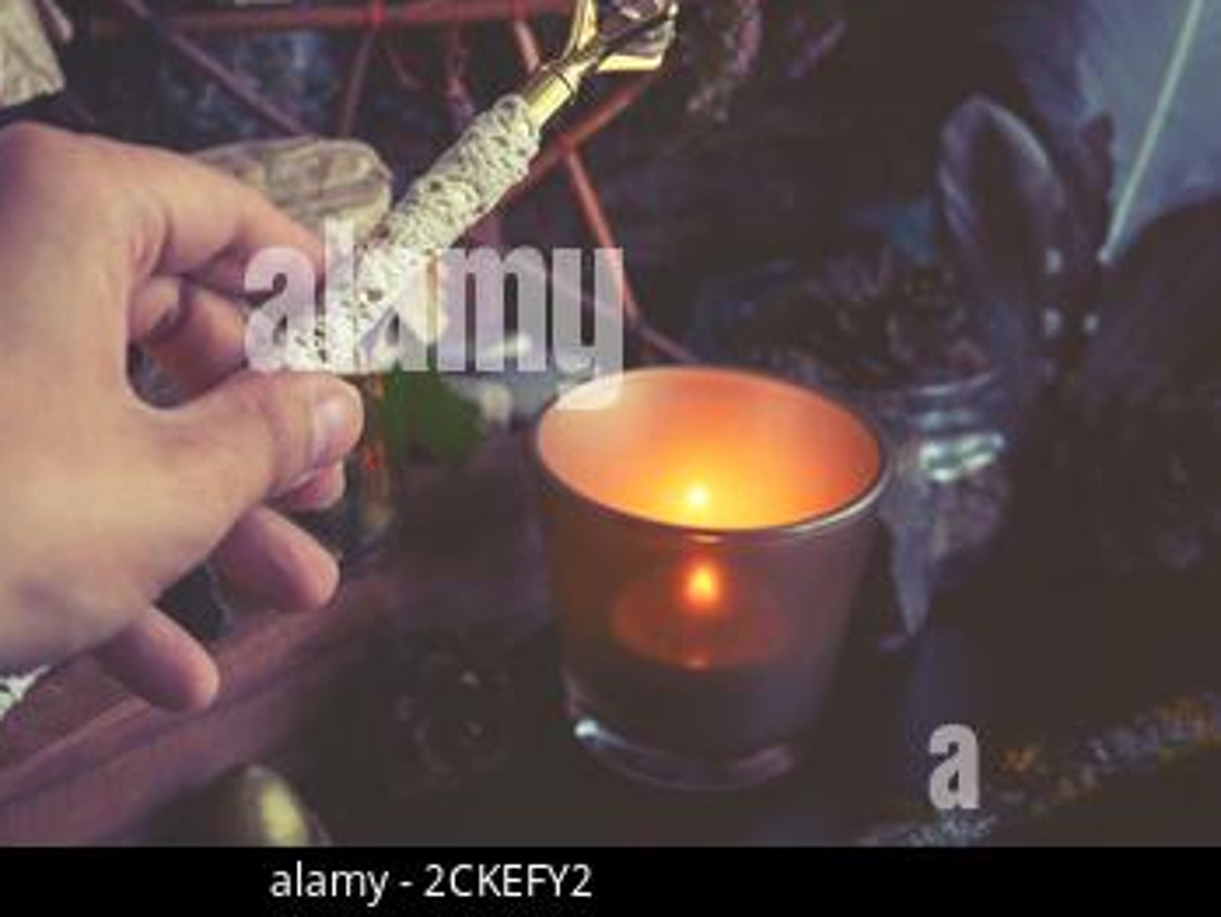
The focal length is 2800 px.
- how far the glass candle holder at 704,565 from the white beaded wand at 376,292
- ~15.2 cm
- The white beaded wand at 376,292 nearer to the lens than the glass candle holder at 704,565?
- yep
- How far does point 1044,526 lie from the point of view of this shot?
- ~68.1 cm
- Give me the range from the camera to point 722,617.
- ~57.5 cm
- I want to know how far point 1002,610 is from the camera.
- ~66.0 cm
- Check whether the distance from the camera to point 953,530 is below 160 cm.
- yep
